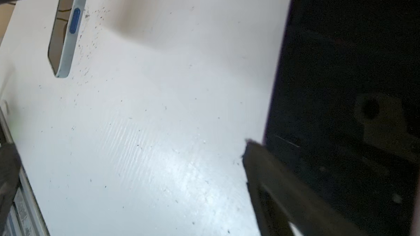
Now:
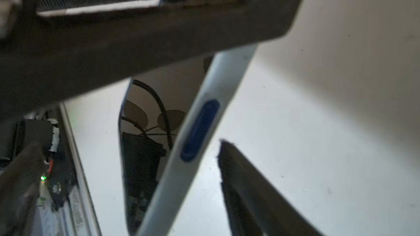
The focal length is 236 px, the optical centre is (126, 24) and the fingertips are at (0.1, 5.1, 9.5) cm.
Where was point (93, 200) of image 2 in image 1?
[34, 192]
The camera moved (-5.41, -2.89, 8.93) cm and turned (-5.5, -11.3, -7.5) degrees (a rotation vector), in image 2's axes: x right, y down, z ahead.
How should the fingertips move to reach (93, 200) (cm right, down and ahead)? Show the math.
In image 1: (34, 192)
Lens distortion: small
Corrected for the turn = (34, 192) rotated by (5.5, 11.3, 7.5) degrees = (71, 143)
Shift in y = 143 - 200 = -57 px
Pixels from centre = 143 - 24 = 119 px
Depth = (focal length × move down - pixels from centre × move ahead) / shift = (236 × (-2.89) - 119 × 8.93) / (-57) = (-682.04 - 1062.67) / (-57) = -1744.71 / (-57) = 30.6 cm
Right of the camera ≈ -4.4 cm
Down from the camera ≈ 21.4 cm
Offset = (right, down, depth) - fingertips = (-4.4, 21.4, 30.6) - (0.1, 5.1, 9.5) = (-4.5, 16.3, 21.1) cm
Would closing now pinch that exact spot? no
